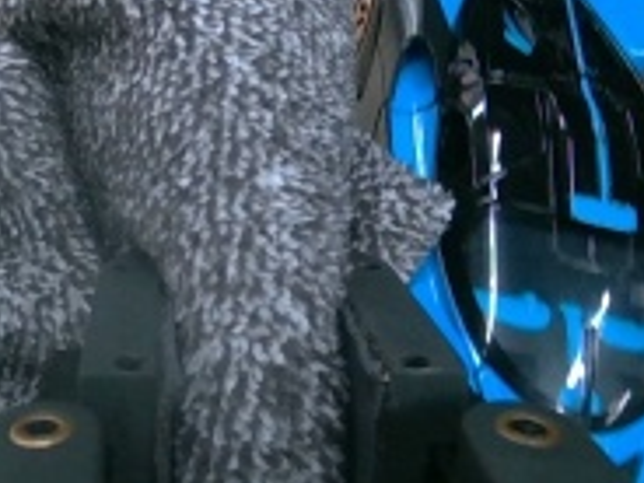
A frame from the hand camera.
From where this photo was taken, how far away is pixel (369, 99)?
6 in.

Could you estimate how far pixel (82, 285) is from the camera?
Maybe 4 in.

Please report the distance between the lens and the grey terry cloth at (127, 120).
It's 4 in away.

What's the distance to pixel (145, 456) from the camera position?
It's roughly 3 in from the lens.

